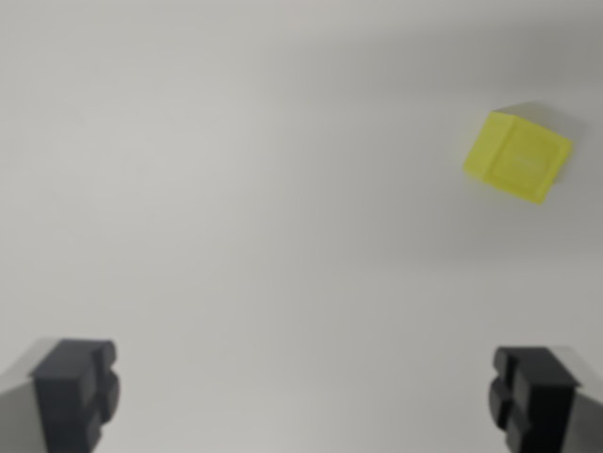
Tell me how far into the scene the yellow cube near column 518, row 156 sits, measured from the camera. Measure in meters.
I'd estimate 0.371 meters.
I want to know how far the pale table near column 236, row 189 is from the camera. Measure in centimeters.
Approximately 44.0 centimeters.
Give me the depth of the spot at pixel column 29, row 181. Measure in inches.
Close to 17.4 inches.
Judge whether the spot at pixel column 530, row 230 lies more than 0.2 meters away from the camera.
yes
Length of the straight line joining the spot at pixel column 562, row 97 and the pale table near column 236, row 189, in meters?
Somewhere around 0.294 meters.
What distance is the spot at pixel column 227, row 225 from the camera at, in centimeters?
Close to 45.1 centimeters.
